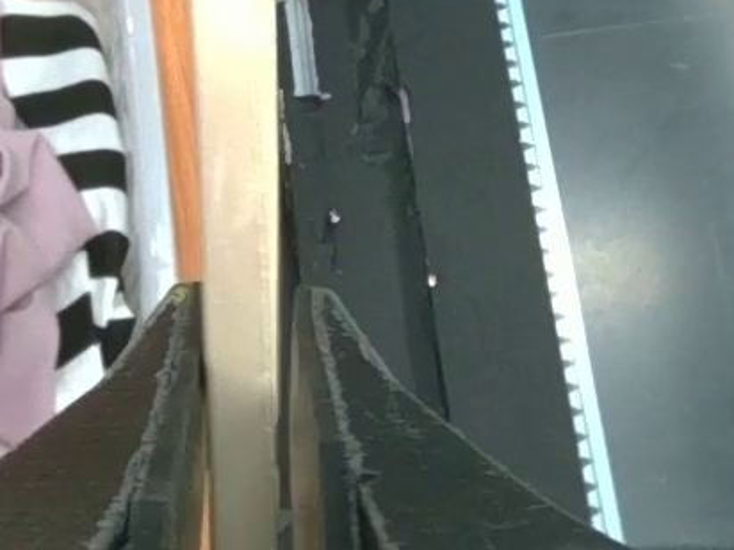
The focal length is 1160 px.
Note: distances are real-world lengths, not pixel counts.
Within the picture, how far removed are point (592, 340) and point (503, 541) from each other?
0.48 meters

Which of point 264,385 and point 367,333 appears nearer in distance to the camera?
point 264,385

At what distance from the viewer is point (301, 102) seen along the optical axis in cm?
57.4

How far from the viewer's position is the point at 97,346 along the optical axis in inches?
17.23

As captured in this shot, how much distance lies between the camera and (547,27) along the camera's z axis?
59.2 cm

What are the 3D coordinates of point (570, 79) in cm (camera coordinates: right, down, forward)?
(10.1, -9.9, 58.5)

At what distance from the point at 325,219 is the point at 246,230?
0.43m

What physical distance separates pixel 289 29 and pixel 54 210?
7.82 inches

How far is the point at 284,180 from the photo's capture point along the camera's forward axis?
57.1 centimetres

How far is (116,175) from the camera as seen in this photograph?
0.47 meters

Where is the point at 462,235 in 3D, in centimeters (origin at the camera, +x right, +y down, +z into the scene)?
(4.4, -2.0, 55.8)

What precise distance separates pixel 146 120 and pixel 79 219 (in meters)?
0.05

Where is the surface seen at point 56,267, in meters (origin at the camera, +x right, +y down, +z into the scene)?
(-0.117, -0.003, 0.427)

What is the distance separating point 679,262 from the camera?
1.849ft

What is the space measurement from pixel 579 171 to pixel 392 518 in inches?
19.84

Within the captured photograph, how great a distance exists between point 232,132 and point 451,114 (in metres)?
0.46

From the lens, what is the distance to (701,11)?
60.0 centimetres

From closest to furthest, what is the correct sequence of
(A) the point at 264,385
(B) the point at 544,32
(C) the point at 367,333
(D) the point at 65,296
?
1. (A) the point at 264,385
2. (D) the point at 65,296
3. (C) the point at 367,333
4. (B) the point at 544,32

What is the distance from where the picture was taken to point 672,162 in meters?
0.58

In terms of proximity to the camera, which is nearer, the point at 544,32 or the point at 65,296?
the point at 65,296

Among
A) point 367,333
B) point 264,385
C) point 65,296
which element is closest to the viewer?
point 264,385

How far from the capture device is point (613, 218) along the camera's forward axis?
56.7 cm

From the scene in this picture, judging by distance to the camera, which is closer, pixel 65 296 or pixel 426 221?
pixel 65 296
